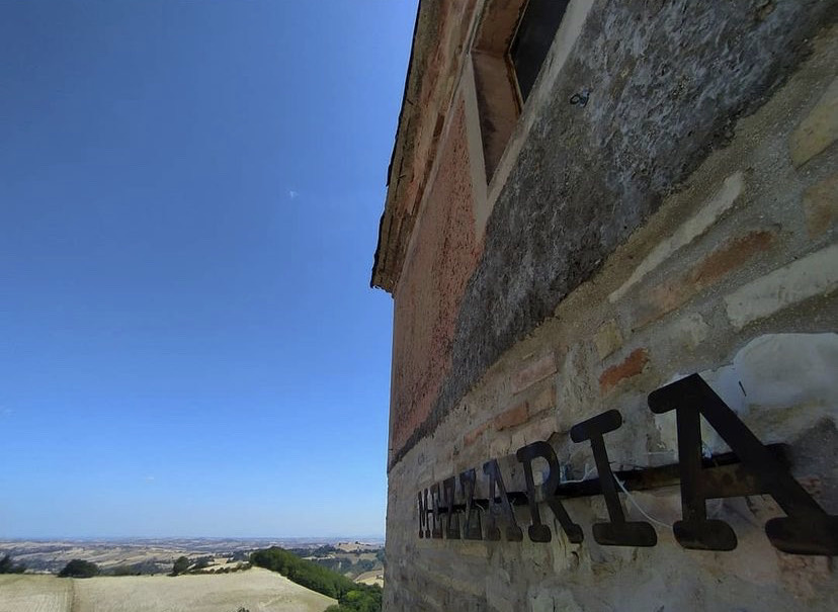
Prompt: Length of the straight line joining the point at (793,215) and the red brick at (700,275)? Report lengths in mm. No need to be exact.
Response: roughly 139 mm

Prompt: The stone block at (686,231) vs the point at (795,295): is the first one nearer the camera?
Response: no

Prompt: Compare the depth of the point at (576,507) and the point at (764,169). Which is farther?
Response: the point at (576,507)

